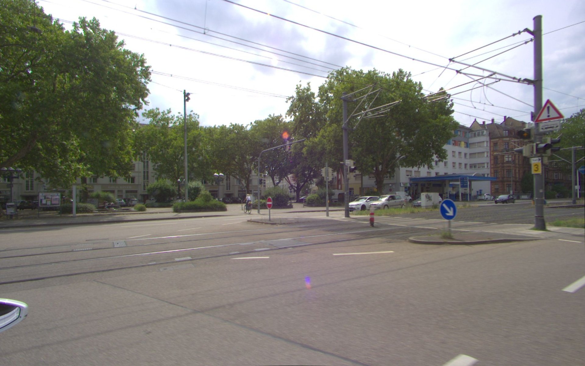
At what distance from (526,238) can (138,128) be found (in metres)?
63.1

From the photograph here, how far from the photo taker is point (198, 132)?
53.6 m

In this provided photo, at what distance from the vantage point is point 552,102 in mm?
10435

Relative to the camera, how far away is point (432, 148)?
4227 centimetres

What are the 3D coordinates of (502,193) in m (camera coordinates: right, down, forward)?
(54.29, 1.26, 77.54)

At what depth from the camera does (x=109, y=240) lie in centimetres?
992

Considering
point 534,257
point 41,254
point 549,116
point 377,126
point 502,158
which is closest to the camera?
point 534,257

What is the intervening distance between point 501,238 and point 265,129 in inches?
2383

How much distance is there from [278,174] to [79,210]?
3748cm

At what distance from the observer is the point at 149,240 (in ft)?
32.0

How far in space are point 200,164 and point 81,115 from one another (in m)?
31.0

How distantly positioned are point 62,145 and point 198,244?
29779mm

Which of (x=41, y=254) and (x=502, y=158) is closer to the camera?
(x=41, y=254)

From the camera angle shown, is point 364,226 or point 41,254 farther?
point 364,226

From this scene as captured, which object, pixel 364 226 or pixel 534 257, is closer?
pixel 534 257

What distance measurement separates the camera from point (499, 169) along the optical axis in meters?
78.1

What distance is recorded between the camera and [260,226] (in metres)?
14.2

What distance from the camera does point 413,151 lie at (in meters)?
44.7

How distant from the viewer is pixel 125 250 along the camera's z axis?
7.97 meters

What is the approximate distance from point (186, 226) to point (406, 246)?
11100mm

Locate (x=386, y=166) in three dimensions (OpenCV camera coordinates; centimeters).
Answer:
(1533, -353, 4913)

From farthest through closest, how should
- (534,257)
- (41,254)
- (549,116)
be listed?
(549,116) → (41,254) → (534,257)

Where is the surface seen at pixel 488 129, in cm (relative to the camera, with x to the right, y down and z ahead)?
(5237, -1505, 7988)
